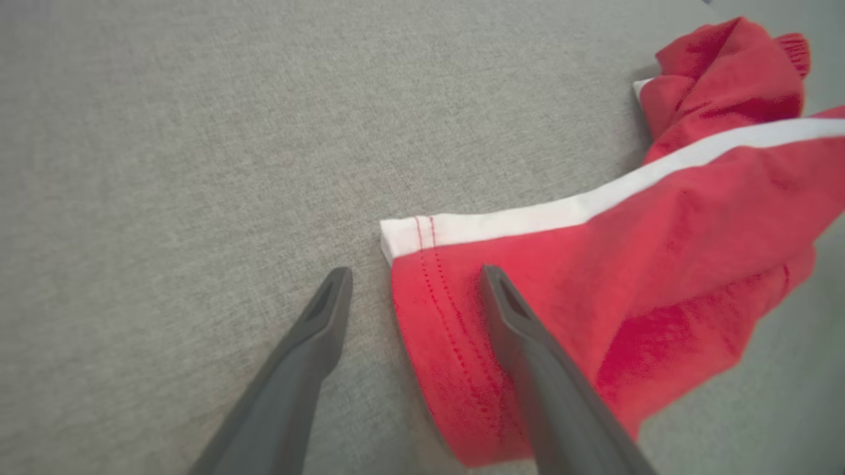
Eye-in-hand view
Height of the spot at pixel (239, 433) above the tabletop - 3 cm
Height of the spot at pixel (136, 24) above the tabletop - 0 cm
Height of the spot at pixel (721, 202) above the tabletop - 4 cm
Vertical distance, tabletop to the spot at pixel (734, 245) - 3 cm
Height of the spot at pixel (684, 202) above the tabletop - 4 cm
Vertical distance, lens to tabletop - 10 cm
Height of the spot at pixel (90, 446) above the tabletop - 0 cm
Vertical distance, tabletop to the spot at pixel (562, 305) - 2 cm
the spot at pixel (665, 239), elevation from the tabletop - 3 cm
